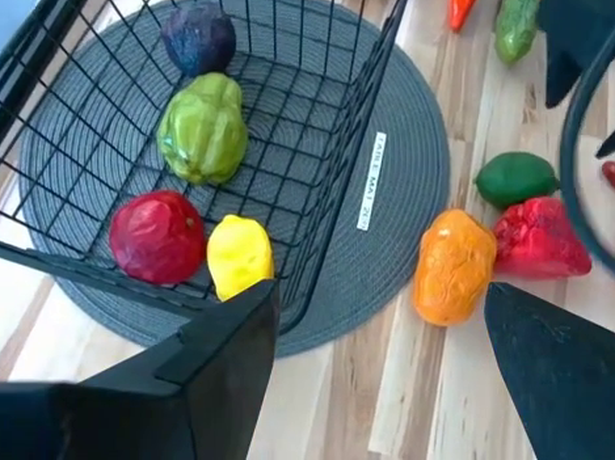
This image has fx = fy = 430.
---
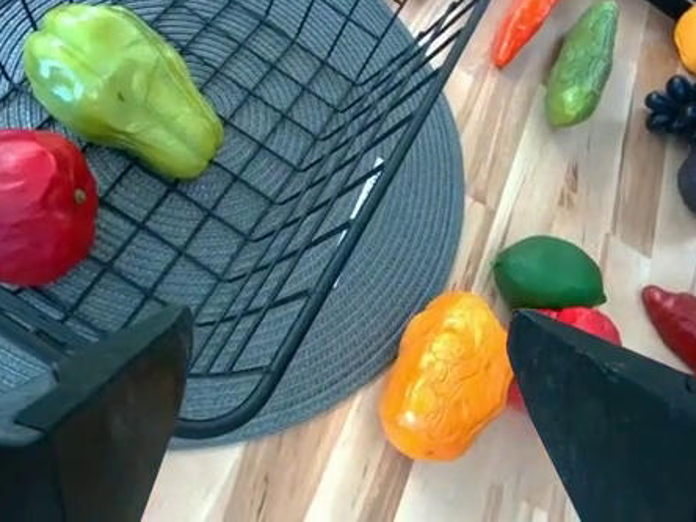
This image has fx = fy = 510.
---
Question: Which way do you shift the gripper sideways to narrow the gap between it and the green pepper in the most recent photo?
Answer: left

